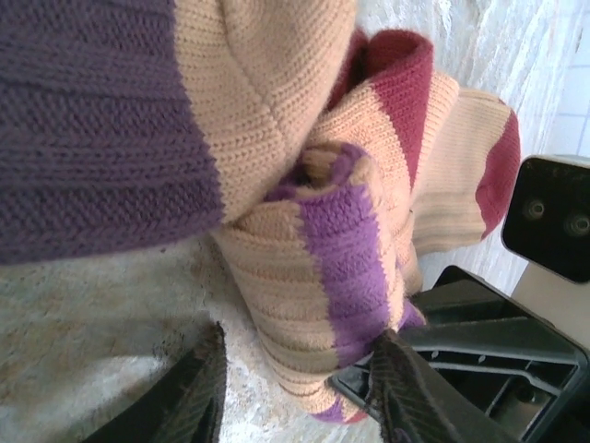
Operator: If the image were flipped only top to bottom, which side of the purple-and-tan striped cuff near (341, 250) would the dark purple sock near (84, 121) be on, left or right?
(A) right
(B) left
Robot: B
Operator: Pushing the dark purple sock near (84, 121) in a straight line until it touches the purple-and-tan striped cuff near (341, 250): which way does the dark purple sock near (84, 121) travel in the camera's view, left or right?
(A) right
(B) left
Robot: A
Operator: Suppose the image is mirrored top-to-bottom; is the dark purple sock near (84, 121) then positioned higher in it than the purple-and-tan striped cuff near (341, 250)?
(A) no
(B) yes
Robot: A
